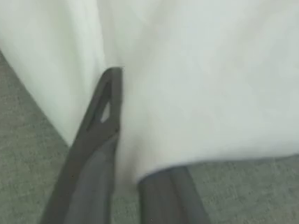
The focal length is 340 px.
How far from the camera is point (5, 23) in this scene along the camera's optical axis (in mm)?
128

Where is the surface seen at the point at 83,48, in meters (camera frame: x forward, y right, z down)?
(0.115, -0.023, -0.022)

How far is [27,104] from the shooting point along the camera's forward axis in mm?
140

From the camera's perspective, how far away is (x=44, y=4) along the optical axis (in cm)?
12.4

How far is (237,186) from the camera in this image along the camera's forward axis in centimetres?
14.5

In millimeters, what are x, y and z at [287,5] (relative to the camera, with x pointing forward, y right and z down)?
(136, 54, -42)

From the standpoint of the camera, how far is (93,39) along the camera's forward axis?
11.6cm

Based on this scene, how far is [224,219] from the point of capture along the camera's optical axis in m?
0.141

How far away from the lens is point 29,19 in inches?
4.92

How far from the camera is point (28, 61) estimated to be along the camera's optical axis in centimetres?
12.2

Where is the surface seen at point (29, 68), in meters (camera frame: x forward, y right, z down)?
(0.121, -0.044, -0.016)

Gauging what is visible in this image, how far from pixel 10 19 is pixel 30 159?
5.6 cm

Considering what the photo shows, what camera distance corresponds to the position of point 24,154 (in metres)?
0.136

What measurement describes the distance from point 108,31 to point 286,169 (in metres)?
0.091
